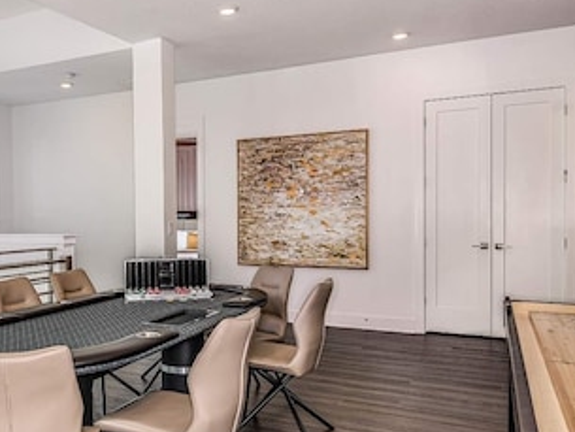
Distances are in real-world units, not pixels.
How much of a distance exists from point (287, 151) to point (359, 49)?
1342 millimetres

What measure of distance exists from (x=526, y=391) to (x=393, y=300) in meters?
4.60

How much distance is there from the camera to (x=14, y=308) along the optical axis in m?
3.28

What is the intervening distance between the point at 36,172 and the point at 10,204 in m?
0.64

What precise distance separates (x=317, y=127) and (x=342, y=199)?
87 cm

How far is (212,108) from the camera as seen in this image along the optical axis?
6942mm

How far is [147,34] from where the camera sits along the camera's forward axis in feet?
16.6

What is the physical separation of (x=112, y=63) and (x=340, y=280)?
11.4 ft

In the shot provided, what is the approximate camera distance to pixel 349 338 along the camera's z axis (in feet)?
19.5

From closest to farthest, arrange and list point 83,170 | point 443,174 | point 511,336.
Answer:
point 511,336 < point 443,174 < point 83,170

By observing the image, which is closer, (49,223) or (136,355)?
(136,355)

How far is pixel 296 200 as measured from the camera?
6603mm

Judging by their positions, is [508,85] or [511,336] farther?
[508,85]

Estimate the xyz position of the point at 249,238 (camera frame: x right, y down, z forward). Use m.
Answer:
(-0.49, 0.28, 6.77)

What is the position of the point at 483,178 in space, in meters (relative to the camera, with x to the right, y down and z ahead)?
(1.87, -0.37, 6.01)

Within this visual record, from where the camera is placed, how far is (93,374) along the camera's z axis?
201cm

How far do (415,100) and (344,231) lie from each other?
1554 mm

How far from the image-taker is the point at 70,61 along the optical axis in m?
5.50

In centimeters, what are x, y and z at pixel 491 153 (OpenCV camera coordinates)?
(193, -61, 598)

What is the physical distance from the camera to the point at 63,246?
17.3 ft

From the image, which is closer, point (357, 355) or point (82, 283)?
point (82, 283)

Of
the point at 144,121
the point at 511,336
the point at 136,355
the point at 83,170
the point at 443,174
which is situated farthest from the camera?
the point at 83,170

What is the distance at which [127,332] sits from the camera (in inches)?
98.3
